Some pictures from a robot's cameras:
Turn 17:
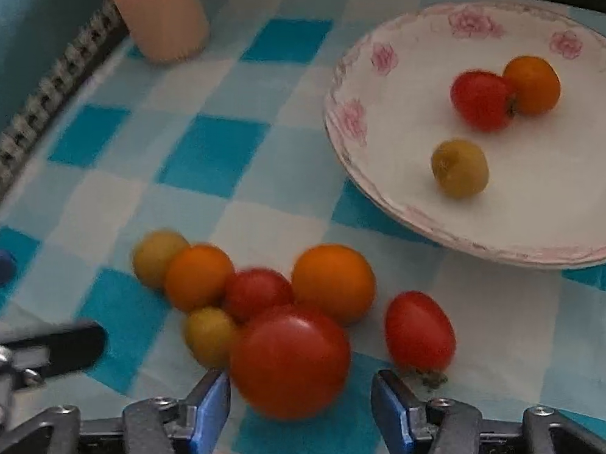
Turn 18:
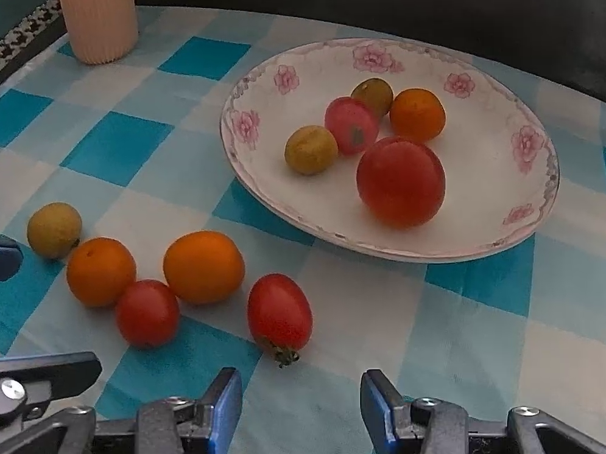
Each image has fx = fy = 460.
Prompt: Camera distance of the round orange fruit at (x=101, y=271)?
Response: 7.2in

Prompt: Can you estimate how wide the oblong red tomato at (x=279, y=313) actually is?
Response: 1.2in

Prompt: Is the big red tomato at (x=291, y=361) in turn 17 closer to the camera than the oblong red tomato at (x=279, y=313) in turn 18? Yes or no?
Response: yes

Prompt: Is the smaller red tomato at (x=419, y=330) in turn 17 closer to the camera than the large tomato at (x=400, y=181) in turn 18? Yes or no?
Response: yes

